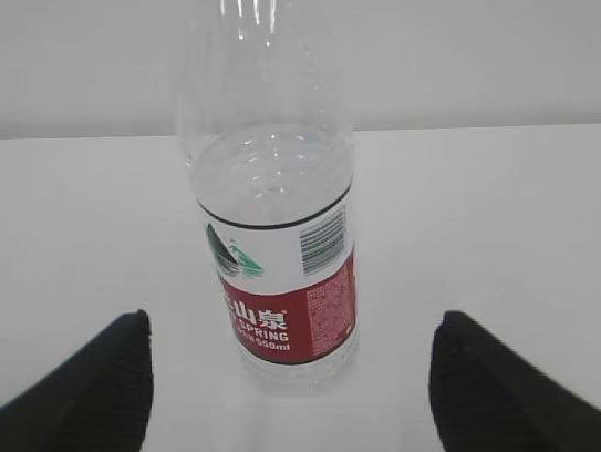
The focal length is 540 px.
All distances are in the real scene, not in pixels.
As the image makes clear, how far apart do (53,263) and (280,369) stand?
0.643 ft

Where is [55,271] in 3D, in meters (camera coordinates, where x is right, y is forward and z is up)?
(-0.162, 0.360, -0.030)

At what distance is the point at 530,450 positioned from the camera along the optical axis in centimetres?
7.7

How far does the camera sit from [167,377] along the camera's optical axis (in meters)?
0.293

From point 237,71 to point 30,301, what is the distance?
0.228 meters

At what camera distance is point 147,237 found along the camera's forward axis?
1.235 ft

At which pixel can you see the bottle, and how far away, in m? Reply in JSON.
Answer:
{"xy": [273, 240], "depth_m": 0.193}

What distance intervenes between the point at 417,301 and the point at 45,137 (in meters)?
0.384

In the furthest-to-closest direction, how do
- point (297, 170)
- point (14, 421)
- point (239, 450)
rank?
point (239, 450)
point (297, 170)
point (14, 421)

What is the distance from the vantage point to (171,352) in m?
0.305

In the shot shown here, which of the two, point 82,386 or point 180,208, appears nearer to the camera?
point 82,386

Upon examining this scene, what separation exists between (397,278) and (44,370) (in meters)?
0.209

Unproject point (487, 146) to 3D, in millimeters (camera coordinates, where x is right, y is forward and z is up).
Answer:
(142, 416, 60)

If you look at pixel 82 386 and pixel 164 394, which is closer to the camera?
pixel 82 386

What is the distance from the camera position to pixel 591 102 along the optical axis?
435 mm

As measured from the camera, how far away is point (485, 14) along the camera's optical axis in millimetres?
392

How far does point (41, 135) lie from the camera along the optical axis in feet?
1.662

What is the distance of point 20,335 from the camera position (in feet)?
1.062
